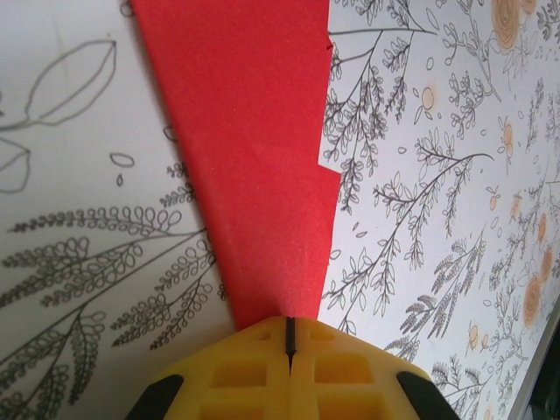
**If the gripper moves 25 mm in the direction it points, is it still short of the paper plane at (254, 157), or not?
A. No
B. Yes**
A.

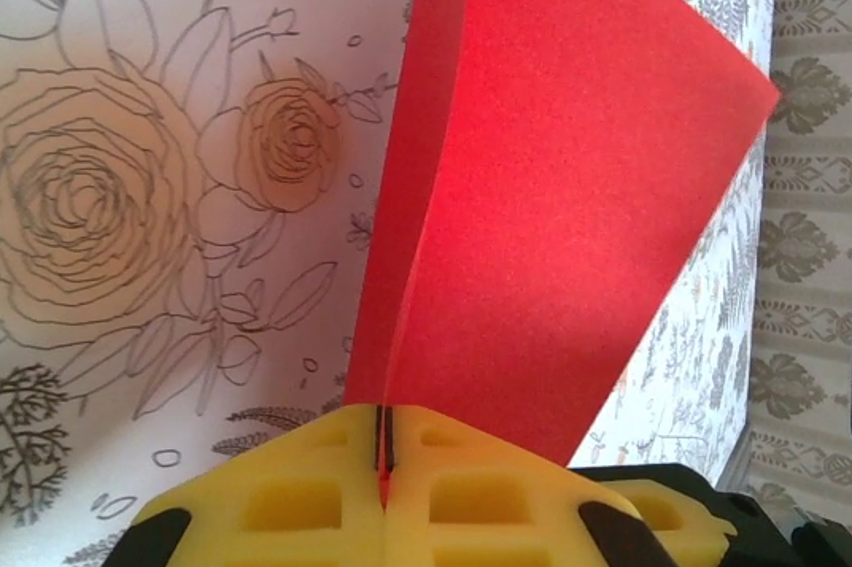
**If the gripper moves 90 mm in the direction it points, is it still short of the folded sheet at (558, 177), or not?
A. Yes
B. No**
B.

